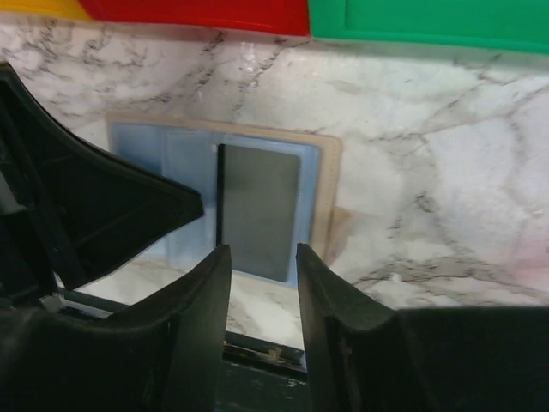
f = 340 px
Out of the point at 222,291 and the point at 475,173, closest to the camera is the point at 222,291.
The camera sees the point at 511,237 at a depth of 0.181 m.
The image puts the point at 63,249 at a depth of 0.150 m.
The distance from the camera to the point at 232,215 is 0.222 m.
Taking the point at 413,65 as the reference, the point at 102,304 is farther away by 0.128 m.
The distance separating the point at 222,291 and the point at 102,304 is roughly 0.229 m.
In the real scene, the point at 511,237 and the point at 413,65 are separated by 0.106 m, point to point.
